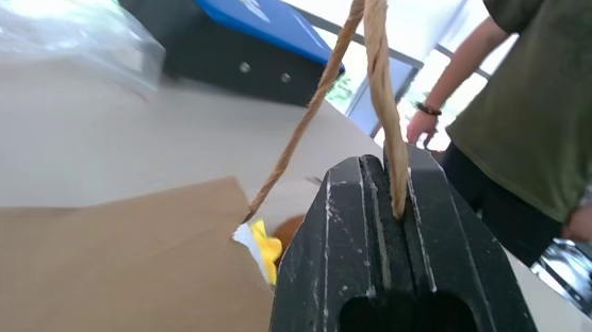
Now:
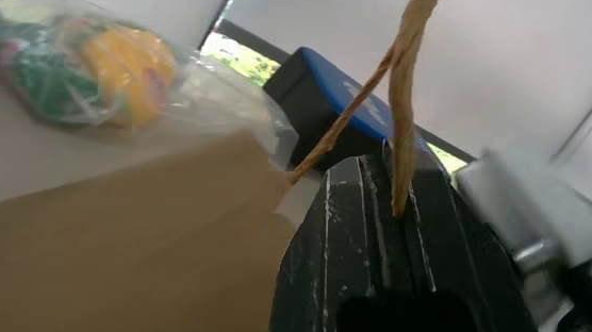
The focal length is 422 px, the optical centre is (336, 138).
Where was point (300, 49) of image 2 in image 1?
out of view
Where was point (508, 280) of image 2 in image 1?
on the gripper
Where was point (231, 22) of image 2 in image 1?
out of view
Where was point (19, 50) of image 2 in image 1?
out of view
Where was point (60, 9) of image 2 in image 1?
out of view
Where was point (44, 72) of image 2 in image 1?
out of view
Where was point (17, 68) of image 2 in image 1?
out of view
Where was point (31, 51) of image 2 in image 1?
out of view
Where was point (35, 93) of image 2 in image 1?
out of view
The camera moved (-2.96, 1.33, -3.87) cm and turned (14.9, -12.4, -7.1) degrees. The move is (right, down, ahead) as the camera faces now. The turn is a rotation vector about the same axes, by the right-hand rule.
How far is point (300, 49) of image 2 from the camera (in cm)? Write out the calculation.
In image 1: out of view, so can't triangulate
Depth ~ 63.6 cm
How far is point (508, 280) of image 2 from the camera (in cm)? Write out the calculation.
In image 1: it moves with the camera, so can't triangulate
Depth ~ 5.8 cm
